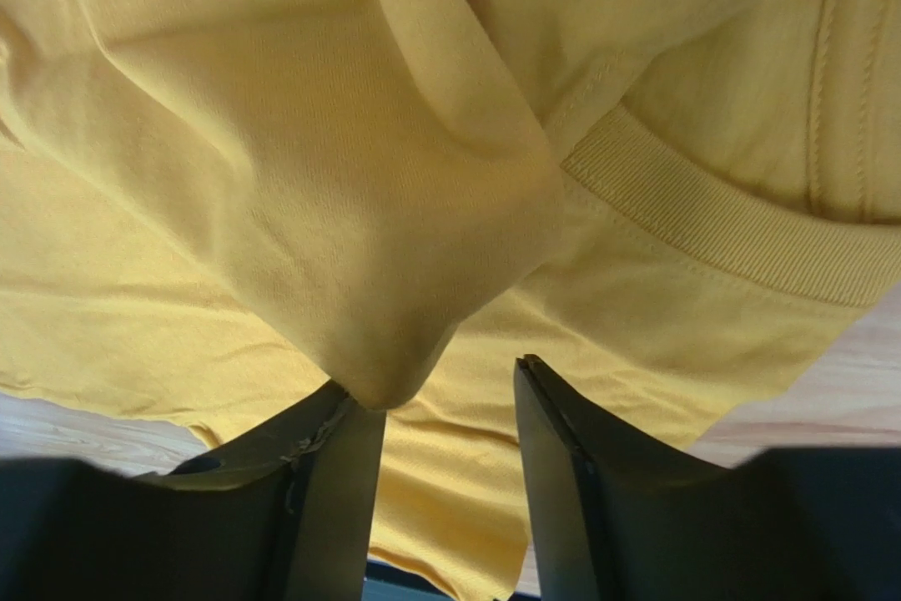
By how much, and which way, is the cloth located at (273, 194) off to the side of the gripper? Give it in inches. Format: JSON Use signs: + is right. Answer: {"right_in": -1.5}
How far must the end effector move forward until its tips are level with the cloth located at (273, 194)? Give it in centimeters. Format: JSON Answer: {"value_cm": 0.9}
